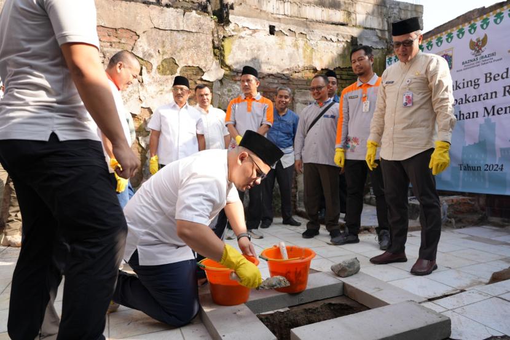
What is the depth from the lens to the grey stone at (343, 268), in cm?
258.4
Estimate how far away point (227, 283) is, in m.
2.10
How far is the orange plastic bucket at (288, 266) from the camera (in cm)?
222.9
